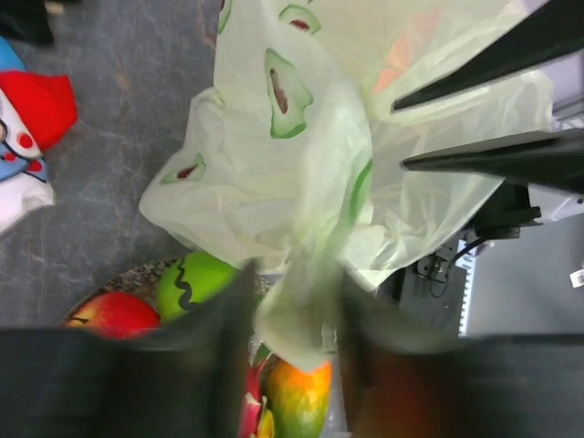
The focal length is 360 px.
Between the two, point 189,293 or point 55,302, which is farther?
point 55,302

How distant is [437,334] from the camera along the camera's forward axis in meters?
0.080

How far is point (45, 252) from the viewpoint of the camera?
327 mm

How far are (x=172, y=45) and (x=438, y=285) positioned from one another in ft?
1.516

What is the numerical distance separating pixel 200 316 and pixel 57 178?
0.331 meters

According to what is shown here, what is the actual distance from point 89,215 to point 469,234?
0.492m

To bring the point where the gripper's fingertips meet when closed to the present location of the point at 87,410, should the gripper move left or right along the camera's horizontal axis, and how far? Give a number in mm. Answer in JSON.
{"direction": "left", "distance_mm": 19}

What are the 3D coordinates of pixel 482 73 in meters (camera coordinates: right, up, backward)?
(0.067, 0.053, -0.128)

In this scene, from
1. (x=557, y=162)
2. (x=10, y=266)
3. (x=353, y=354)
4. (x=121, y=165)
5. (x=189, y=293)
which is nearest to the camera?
(x=353, y=354)

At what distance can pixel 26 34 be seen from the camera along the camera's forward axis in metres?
0.333

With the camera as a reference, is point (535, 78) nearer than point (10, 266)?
Yes

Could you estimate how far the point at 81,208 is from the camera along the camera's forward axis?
344mm

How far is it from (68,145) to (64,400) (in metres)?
0.384

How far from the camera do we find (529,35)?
0.111m

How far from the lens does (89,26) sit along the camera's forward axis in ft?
1.206

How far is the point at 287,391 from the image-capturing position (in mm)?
345

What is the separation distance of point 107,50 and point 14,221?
0.199 meters

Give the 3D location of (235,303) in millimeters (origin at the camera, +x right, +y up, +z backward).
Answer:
(-17, -22, -96)

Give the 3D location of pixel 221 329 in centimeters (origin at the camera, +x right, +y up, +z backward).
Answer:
(-1.7, -2.4, -7.8)

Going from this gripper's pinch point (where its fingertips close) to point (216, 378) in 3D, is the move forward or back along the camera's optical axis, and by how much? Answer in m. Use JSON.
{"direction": "back", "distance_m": 0.076}

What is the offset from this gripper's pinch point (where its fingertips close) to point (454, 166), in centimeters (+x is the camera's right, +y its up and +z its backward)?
(7.0, 4.2, -0.4)

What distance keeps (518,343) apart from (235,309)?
7.1cm

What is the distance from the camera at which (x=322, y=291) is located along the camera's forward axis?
0.125 m

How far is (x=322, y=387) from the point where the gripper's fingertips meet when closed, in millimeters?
252

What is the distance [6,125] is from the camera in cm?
29.4

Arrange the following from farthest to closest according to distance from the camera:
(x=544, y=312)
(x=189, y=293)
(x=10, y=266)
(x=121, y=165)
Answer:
(x=544, y=312), (x=121, y=165), (x=10, y=266), (x=189, y=293)

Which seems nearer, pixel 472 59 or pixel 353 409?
pixel 353 409
